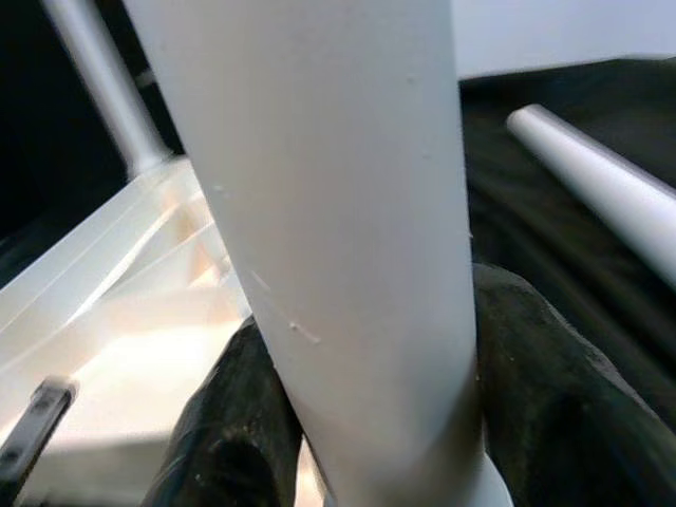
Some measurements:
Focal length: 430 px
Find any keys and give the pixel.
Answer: Not in the image.
Camera distance of the spot at (444, 318) in inches? Digits only.
Answer: 2.3
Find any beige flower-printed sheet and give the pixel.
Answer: Not in view.
Give me the range from the camera to the leg at (338, 243). Answer in inches. Digits only.
Answer: 2.1
which of the spot at (522, 369) and the spot at (605, 293) does the camera see from farther away
Answer: spot at (605, 293)
